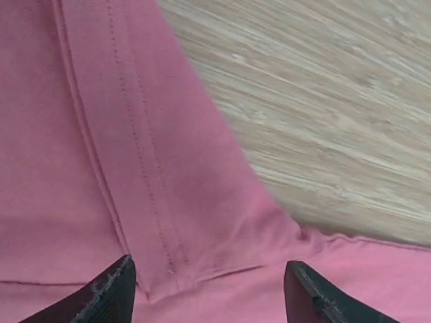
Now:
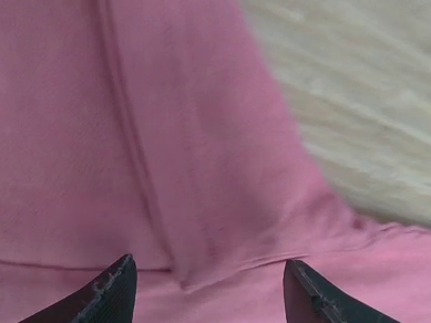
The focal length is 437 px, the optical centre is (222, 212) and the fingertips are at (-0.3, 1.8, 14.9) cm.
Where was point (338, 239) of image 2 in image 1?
[285, 250]
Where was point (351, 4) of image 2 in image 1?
[287, 47]
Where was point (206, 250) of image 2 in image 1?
[167, 264]
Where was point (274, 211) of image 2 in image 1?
[226, 227]
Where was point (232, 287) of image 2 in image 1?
[192, 296]
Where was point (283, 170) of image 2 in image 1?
[232, 191]
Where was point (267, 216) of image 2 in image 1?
[220, 232]
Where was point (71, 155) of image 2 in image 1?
[44, 186]
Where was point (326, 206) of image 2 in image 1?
[273, 221]
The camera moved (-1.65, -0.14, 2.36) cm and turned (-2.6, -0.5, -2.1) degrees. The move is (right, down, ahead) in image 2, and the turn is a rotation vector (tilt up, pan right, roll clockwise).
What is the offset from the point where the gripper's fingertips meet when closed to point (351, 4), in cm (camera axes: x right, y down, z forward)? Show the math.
Match in image 1: (287, 47)
Lens distortion: small
Corrected for the turn = (287, 47) rotated by (2.6, 0.5, 2.1) degrees = (299, 26)
Parallax in x = 299 - 351 = -52 px
Pixels from centre = 299 - 222 = 77 px
Depth = (focal length * move right - pixels from centre * move ahead) / parallax = (437 * (-1.65) - 77 * 2.36) / (-52) = (-721.05 - 181.72) / (-52) = -902.77 / (-52) = 17.4 cm
Right of the camera = (x - centre x) * depth / focal length = (351 - 222) * 17.4 / 437 = 5.1 cm
Down from the camera = (y - centre y) * depth / focal length = (4 - 212) * 17.4 / 437 = -8.3 cm
From the fingertips = (right, down, depth) - fingertips = (5.1, -8.3, 17.4) - (-0.3, 1.8, 14.9) = (5.4, -10.1, 2.5) cm
Between the fingers? no
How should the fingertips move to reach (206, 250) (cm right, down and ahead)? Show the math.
Match in image 1: (167, 264)
Lens distortion: small
Corrected for the turn = (167, 264) rotated by (2.6, 0.5, 2.1) degrees = (170, 242)
Parallax in x = 170 - 206 = -36 px
Pixels from centre = 170 - 222 = -52 px
Depth = (focal length * move right - pixels from centre * move ahead) / parallax = (437 * (-1.65) - (-52) * 2.36) / (-36) = (-721.05 - (-122.72)) / (-36) = -598.33 / (-36) = 16.6 cm
Right of the camera = (x - centre x) * depth / focal length = (206 - 222) * 16.6 / 437 = -0.6 cm
Down from the camera = (y - centre y) * depth / focal length = (250 - 212) * 16.6 / 437 = 1.4 cm
From the fingertips = (right, down, depth) - fingertips = (-0.6, 1.4, 16.6) - (-0.3, 1.8, 14.9) = (-0.3, -0.4, 1.7) cm
Between the fingers? maybe
